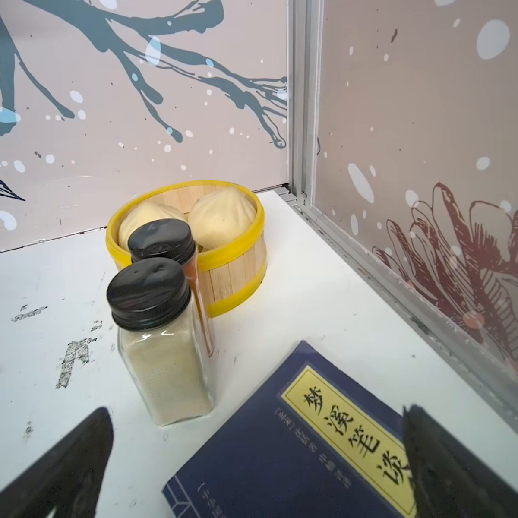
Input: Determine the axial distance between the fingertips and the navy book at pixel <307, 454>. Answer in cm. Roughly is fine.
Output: 5 cm from the fingertips.
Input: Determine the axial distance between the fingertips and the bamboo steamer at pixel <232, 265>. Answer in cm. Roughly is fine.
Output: 17 cm from the fingertips.
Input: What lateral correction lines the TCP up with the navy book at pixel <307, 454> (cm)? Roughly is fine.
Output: My estimate is 3 cm to the right.
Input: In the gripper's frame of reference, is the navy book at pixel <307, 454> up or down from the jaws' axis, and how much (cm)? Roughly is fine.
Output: For the arm to point straight at the navy book at pixel <307, 454>, its up/down shift in the gripper frame is 9 cm down.
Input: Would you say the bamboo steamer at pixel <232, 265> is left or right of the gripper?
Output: Left, no doubt.
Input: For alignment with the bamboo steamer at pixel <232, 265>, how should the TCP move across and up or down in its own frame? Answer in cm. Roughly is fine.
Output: The gripper should go 2 cm to the left and 4 cm down.
